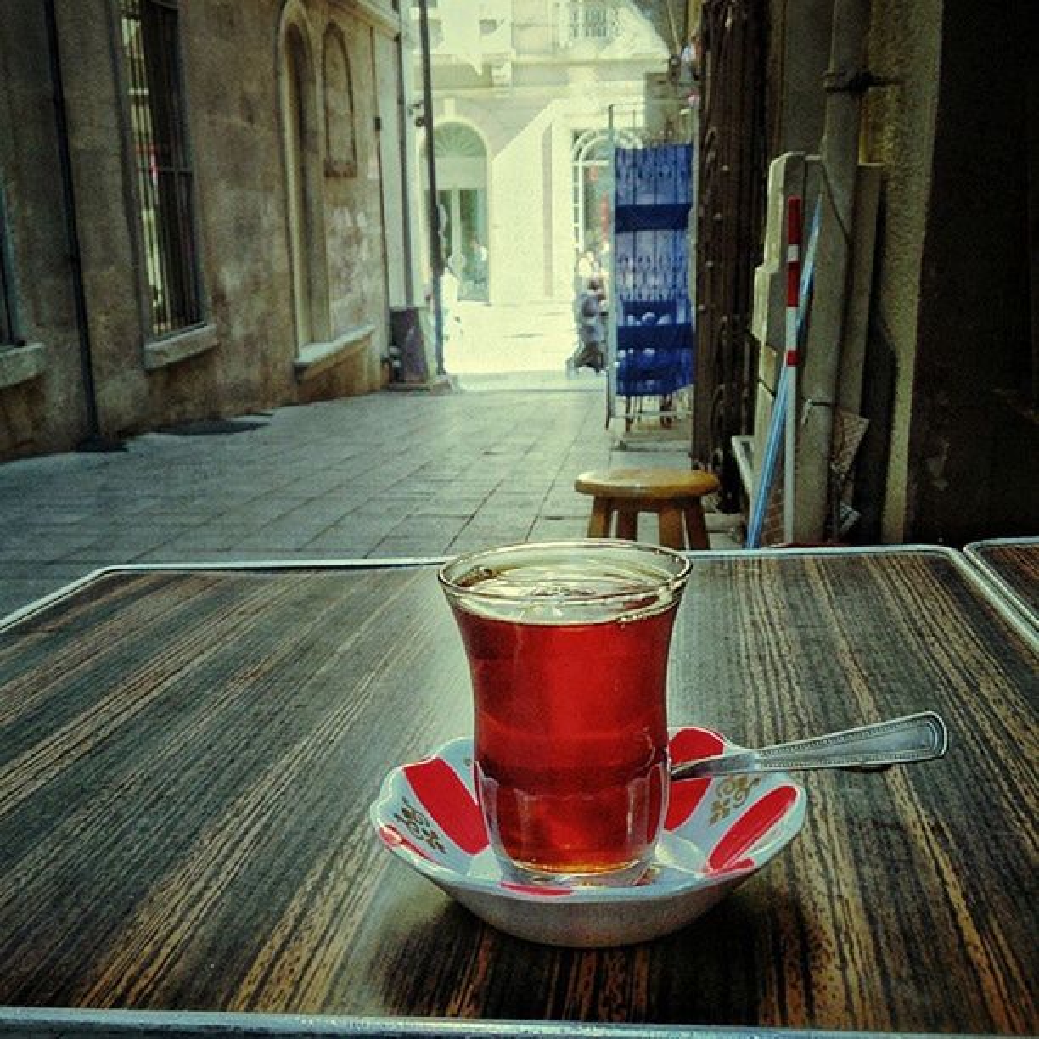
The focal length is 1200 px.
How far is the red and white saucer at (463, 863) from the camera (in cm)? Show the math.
Edges: (369, 822), (808, 800)
Actual size parallel to the image plane ≈ 28.1 cm
Size in the image = √((808 − 369)² + (822 − 800)²) = 440 px
Distance = focal length × actual size ÷ size in the image = 1200 × 28.1 ÷ 440 = 76.6 cm
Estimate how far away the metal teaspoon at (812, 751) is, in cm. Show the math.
Edges: (673, 779), (945, 725)
Actual size parallel to the image plane ≈ 17.3 cm
Size in the image = √((945 − 673)² + (779 − 725)²) = 277 px
Distance = focal length × actual size ÷ size in the image = 1200 × 17.3 ÷ 277 = 74.9 cm
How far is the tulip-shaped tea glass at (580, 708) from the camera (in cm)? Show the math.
Edges: (563, 541), (563, 879)
Actual size parallel to the image plane ≈ 20.7 cm
Size in the image = 879 − 541 = 338 px
Distance = focal length × actual size ÷ size in the image = 1200 × 20.7 ÷ 338 = 73.5 cm
